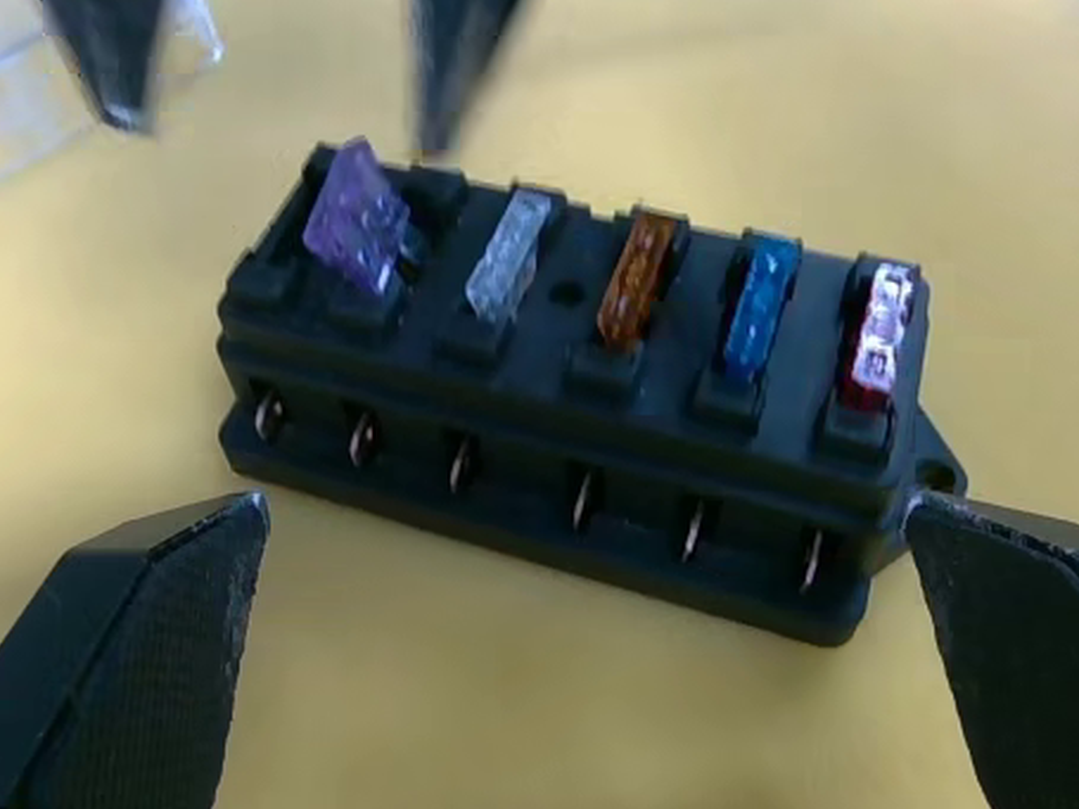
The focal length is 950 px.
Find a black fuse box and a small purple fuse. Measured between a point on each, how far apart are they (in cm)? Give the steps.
Black fuse box: at (648, 475), depth ≈ 12.2 cm
Small purple fuse: at (359, 228), depth ≈ 12.8 cm
Offset in the image plane ≈ 5.0 cm
Depth offset = 12.8 - 12.2 = 0.6 cm
Distance = √(offset in the image plane² + depth offset²) = √(5.0² + 0.6²) = 5.0 cm
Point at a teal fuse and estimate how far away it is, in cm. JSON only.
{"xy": [774, 257], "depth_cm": 12.4}
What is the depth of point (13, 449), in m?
0.152
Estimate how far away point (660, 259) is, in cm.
12.7
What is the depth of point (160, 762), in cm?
7.3
